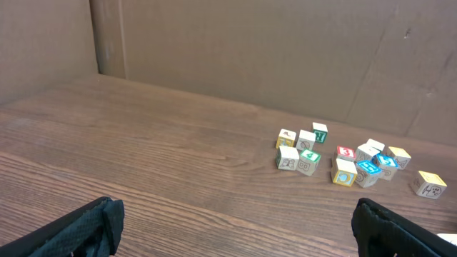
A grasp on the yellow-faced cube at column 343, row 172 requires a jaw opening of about 1.6 inches.
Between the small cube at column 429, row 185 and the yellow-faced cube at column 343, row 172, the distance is 5.5 inches.
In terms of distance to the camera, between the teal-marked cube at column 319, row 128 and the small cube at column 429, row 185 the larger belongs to the teal-marked cube.
